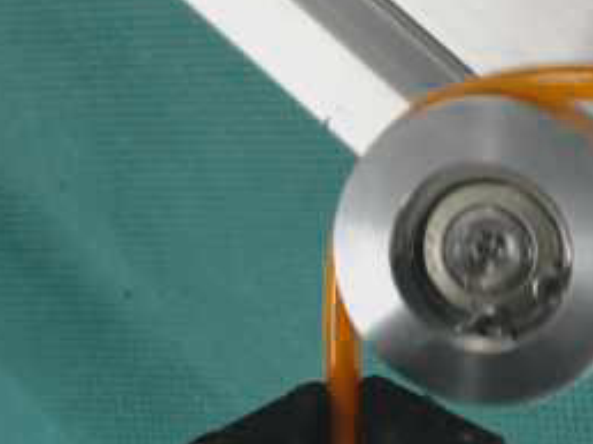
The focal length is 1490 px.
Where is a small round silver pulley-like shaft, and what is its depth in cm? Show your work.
Pixel: (495, 224)
Opposite edges: (496, 97), (496, 401)
Span in the image = 401 − 97 = 304 px
Actual span ≈ 3.1 cm
Depth = focal length × actual span / span in the image = 1490 × 3.1 / 304 = 15.2 cm
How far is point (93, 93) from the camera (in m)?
0.239
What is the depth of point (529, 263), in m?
0.150
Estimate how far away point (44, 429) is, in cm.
26.2
